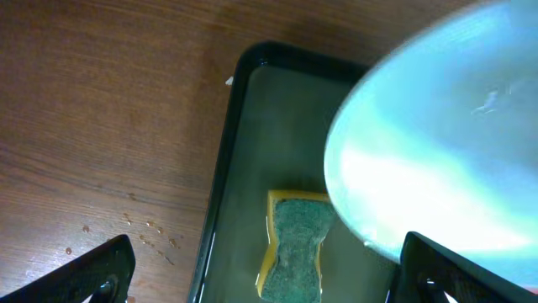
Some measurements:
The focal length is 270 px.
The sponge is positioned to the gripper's right.
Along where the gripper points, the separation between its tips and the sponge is 0.11m.
